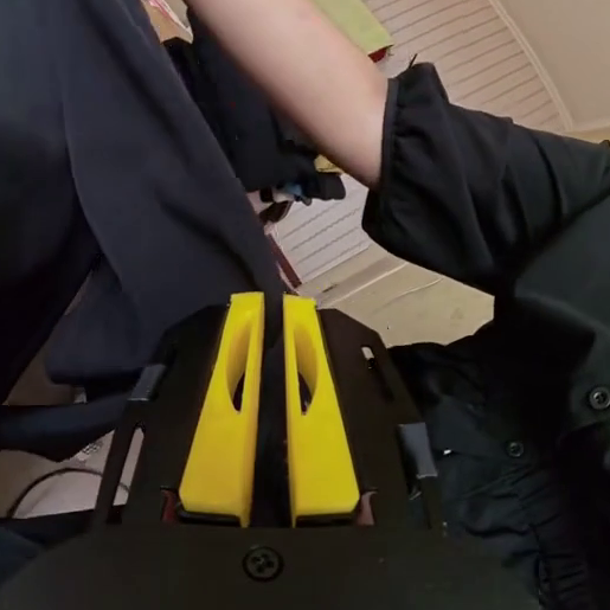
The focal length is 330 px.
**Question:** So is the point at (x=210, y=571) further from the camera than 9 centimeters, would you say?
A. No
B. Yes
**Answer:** A

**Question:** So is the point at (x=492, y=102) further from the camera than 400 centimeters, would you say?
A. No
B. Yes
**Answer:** A

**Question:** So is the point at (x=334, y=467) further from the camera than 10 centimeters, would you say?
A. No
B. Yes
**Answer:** A

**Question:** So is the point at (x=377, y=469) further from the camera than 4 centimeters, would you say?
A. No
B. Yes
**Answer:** B

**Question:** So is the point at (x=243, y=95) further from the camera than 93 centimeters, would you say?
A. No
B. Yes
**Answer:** A

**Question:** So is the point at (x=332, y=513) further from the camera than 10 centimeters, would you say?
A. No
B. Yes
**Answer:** A

